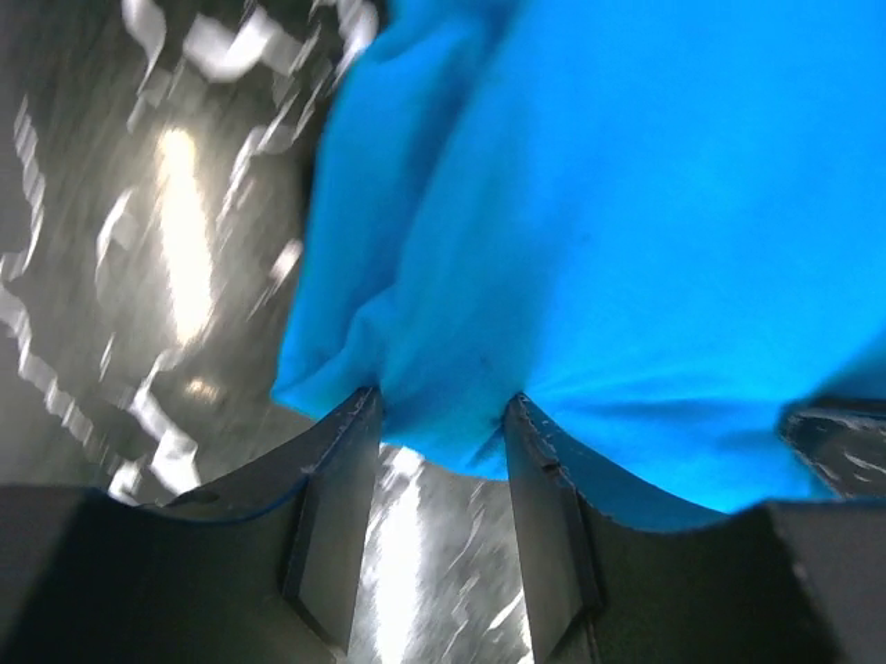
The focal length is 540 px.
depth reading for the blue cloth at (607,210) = 5.3 inches
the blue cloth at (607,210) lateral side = right
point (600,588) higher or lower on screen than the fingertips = lower
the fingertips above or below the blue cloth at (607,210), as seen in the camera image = below
